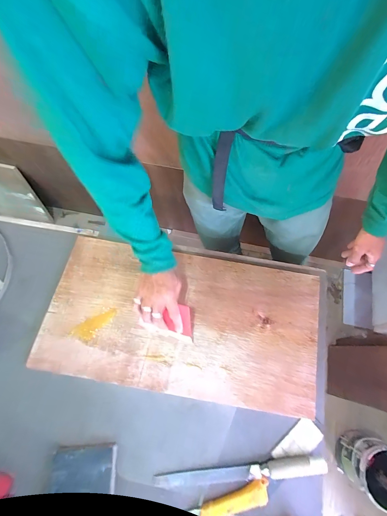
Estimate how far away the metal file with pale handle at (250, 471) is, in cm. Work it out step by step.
Endpoints: (154, 484), (327, 463)
Actual size: about 32.4 cm
Apparent size = sqrt((327 - 154)^2 + (484 - 463)^2) = 174 px
Focal length: about 250 px
Depth = focal length * actual size / apparent size = 250 * 32.4 / 174 = 46.6 cm
